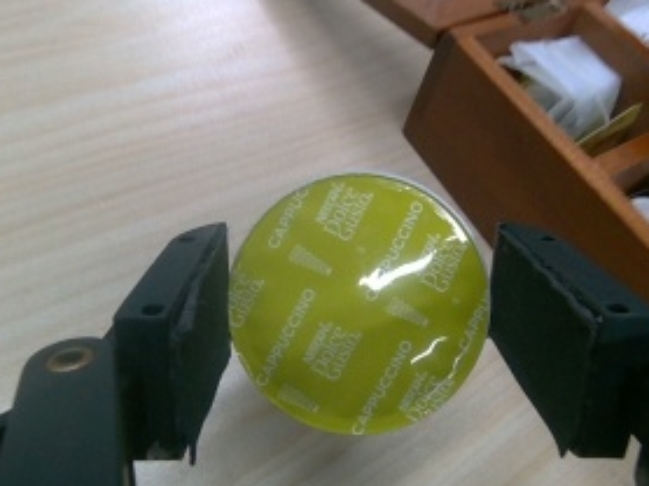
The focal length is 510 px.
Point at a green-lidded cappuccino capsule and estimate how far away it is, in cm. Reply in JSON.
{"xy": [358, 276], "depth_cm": 9.6}
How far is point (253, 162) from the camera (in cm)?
18.9
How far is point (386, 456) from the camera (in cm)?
14.2
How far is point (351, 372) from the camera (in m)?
0.093
